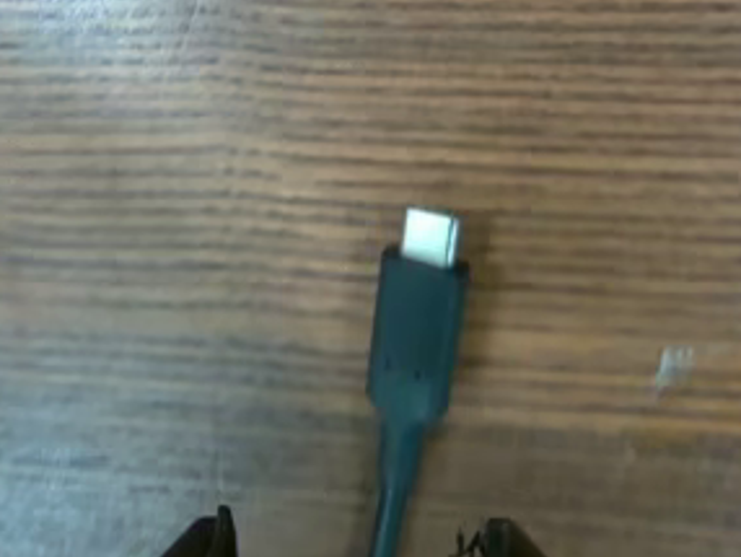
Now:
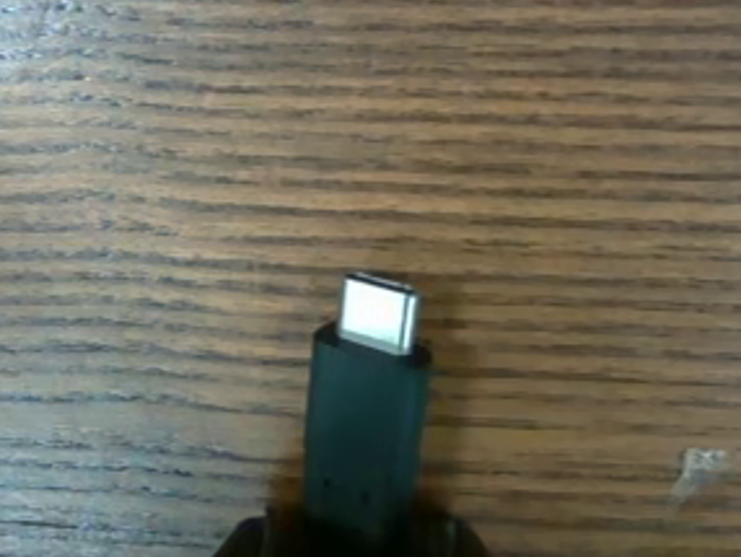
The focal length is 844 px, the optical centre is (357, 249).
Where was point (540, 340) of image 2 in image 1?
[551, 262]
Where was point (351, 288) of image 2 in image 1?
[410, 216]
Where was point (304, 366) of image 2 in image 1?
[373, 280]
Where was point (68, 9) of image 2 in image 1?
[209, 12]
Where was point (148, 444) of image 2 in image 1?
[253, 342]
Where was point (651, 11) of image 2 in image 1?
[634, 15]
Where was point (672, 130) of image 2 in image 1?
[650, 103]
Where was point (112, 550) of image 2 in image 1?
[220, 428]
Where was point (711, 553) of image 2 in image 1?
[684, 433]
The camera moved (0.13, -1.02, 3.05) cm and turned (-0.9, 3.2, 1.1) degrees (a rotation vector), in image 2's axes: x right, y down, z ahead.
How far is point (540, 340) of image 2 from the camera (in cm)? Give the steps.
In image 1: (551, 262)
Lens distortion: small
With the camera's turn undone = (551, 262) rotated by (0.9, -3.2, -1.1) degrees = (502, 245)
Parallax in y = 245 - 340 = -95 px
Pixels from centre = 245 - 249 = -4 px
Depth = (focal length * move down - pixels from centre * move ahead) / parallax = (844 * (-1.02) - (-4) * 3.05) / (-95) = (-860.88 - (-12.2)) / (-95) = -848.68 / (-95) = 8.9 cm
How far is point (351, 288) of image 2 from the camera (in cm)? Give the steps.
In image 1: (410, 216)
Lens distortion: small
With the camera's turn undone = (410, 216) rotated by (0.9, -3.2, -1.1) degrees = (362, 202)
Parallax in y = 202 - 288 = -86 px
Pixels from centre = 202 - 249 = -47 px
Depth = (focal length * move down - pixels from centre * move ahead) / parallax = (844 * (-1.02) - (-47) * 3.05) / (-86) = (-860.88 - (-143.35)) / (-86) = -717.53 / (-86) = 8.3 cm
